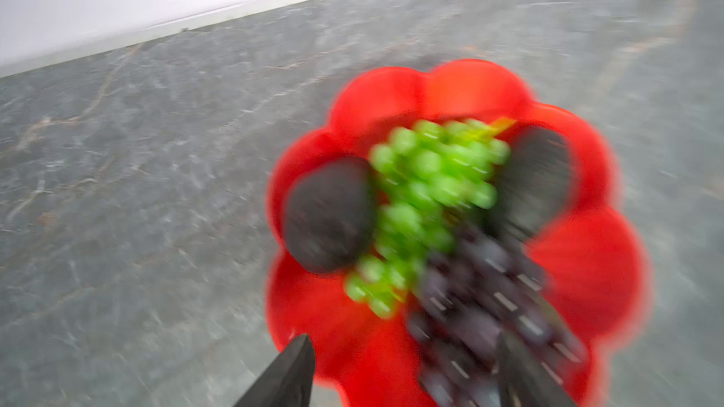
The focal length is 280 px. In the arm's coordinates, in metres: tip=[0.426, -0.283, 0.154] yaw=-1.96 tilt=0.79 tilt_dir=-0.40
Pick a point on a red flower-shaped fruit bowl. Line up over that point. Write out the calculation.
Red flower-shaped fruit bowl: pixel (586, 248)
Where the gripper would land: (392, 320)
Gap right in the image ≈ 0.129 m
Gap up in the image ≈ 0.044 m
Image right, in the arm's axes = (cos(yaw), sin(yaw)) = (cos(-1.96), sin(-1.96)) = (-0.379, -0.925)
Image up, in the arm's axes = (-sin(yaw), cos(yaw)) = (0.925, -0.379)
Move = gap right · image right + gap up · image up = 0.129 · (-0.379, -0.925) + 0.044 · (0.925, -0.379) = (-0.008, -0.136) m
Target = tip + move = (0.426, -0.283) + (-0.008, -0.136) = (0.418, -0.419) m
Distance to move = √((-0.008)² + (-0.136)²) = 0.136 m
Lined up to begin with (within 0.02 m)? 0.136 ≥ 0.02, so no
